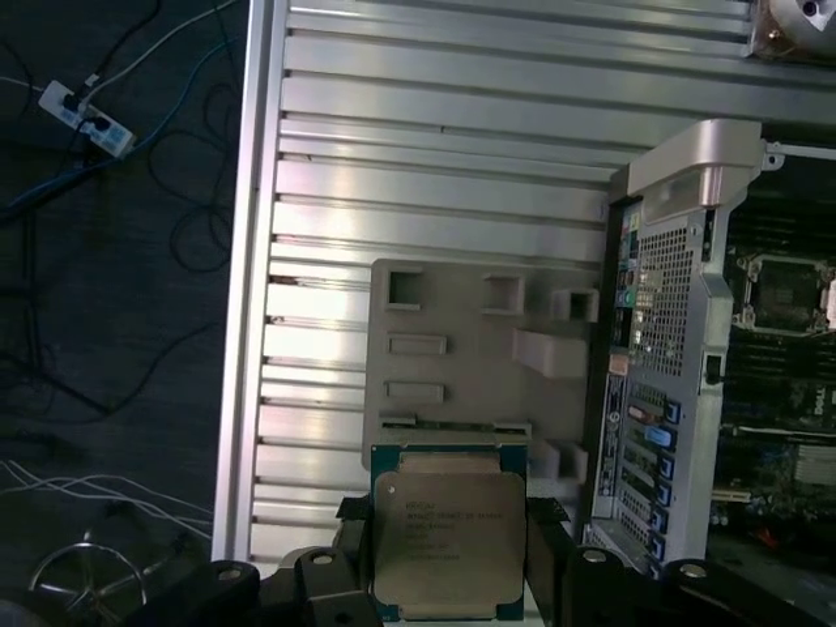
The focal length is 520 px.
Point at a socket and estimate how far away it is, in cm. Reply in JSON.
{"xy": [106, 131], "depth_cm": 126.5}
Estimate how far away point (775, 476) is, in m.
0.505
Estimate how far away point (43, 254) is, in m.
1.284
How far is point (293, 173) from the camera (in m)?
0.497
